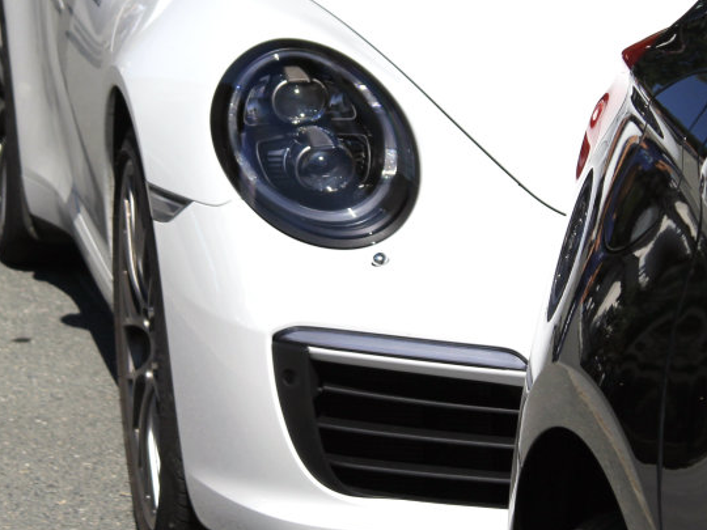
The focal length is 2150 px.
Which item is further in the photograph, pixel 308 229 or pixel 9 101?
pixel 9 101

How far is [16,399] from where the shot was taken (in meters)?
4.88

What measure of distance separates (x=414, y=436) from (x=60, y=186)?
1.90 meters

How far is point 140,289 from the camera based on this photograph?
3.92 metres

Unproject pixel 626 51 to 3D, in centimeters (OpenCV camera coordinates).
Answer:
(34, -27, 271)

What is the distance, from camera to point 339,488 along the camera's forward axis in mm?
3340

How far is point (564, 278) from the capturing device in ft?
8.17

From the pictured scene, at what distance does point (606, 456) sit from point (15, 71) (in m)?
3.45

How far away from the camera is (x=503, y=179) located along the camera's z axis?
327 cm

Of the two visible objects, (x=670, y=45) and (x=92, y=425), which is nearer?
(x=670, y=45)

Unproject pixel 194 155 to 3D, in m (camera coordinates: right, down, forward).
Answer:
(-0.26, -0.18, 3.44)

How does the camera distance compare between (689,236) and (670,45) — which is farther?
(670,45)

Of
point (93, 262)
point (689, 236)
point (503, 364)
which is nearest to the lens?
point (689, 236)

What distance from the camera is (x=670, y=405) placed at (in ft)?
6.63

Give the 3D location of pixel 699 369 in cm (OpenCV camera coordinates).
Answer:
(32, 10, 198)

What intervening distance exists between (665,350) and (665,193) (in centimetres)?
24

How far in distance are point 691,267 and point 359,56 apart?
1399 millimetres

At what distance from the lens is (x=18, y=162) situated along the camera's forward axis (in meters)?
5.42

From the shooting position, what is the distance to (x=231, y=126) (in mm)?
3435

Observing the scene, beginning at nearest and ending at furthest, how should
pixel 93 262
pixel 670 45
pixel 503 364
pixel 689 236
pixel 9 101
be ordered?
pixel 689 236
pixel 670 45
pixel 503 364
pixel 93 262
pixel 9 101

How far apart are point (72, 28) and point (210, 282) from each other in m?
1.32

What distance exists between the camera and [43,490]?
434 centimetres

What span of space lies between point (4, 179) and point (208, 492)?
7.94ft
